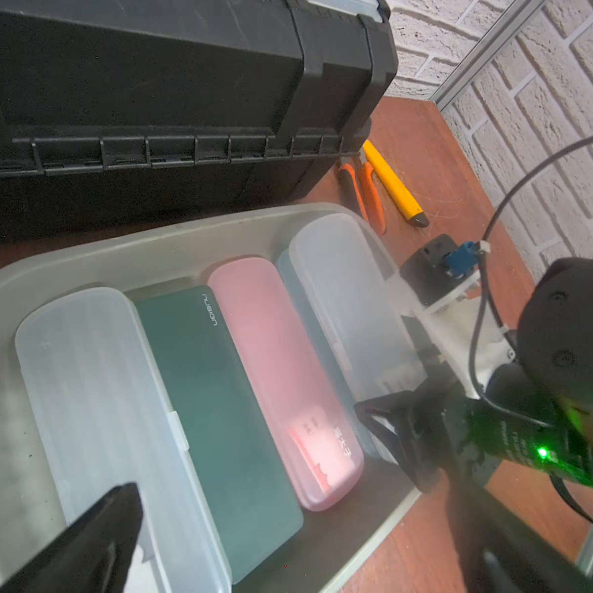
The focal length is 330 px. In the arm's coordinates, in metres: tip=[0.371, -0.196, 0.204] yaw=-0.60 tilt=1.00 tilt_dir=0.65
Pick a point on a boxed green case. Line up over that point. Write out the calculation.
Boxed green case: pixel (221, 426)
Going straight down, the gripper lands at: (193, 485)
Offset right in the picture ~ 0.018 m
Offset up in the picture ~ 0.038 m
Picture right, in the arm's axes = (cos(yaw), sin(yaw)) = (cos(-0.60), sin(-0.60)) = (0.825, -0.565)
Picture up, in the arm's axes = (-sin(yaw), cos(yaw)) = (0.565, 0.825)
Move = offset right * picture right + offset up * picture up = 0.018 * (0.825, -0.565) + 0.038 * (0.565, 0.825) = (0.036, 0.021) m
New position = tip + move = (0.371, -0.196) + (0.036, 0.021) = (0.407, -0.175) m
Length of the move = sqrt(0.036**2 + 0.021**2) = 0.042 m
Already lined up (within 0.02 m)? 0.042 >= 0.02, so no
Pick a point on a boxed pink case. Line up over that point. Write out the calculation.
Boxed pink case: pixel (280, 379)
Going straight down, the gripper lands at: (193, 485)
Offset right in the picture ~ 0.071 m
Offset up in the picture ~ 0.080 m
Picture right, in the arm's axes = (cos(yaw), sin(yaw)) = (cos(-0.60), sin(-0.60)) = (0.825, -0.565)
Picture up, in the arm's axes = (-sin(yaw), cos(yaw)) = (0.565, 0.825)
Move = offset right * picture right + offset up * picture up = 0.071 * (0.825, -0.565) + 0.080 * (0.565, 0.825) = (0.104, 0.026) m
New position = tip + move = (0.371, -0.196) + (0.104, 0.026) = (0.475, -0.170) m
Length of the move = sqrt(0.104**2 + 0.026**2) = 0.107 m
Already lined up (within 0.02 m)? 0.107 >= 0.02, so no
